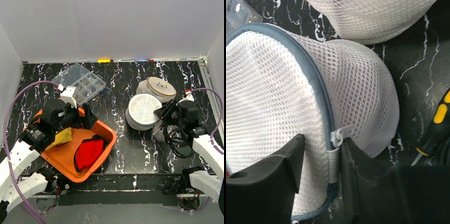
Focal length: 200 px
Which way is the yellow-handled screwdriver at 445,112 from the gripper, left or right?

right

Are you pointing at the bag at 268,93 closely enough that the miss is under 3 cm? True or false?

false

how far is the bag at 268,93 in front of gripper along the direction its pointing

around 3.1 cm

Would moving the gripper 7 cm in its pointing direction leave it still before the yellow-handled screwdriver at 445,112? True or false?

false

